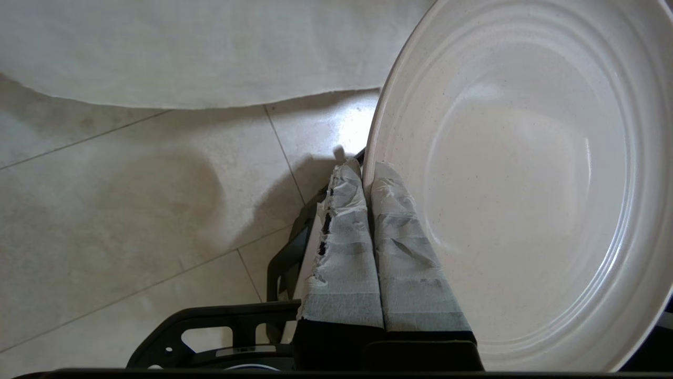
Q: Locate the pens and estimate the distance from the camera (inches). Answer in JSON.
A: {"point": null, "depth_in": null}
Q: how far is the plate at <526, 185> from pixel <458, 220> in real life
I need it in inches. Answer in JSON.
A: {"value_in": 1.6}
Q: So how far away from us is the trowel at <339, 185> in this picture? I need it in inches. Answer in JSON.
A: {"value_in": null}
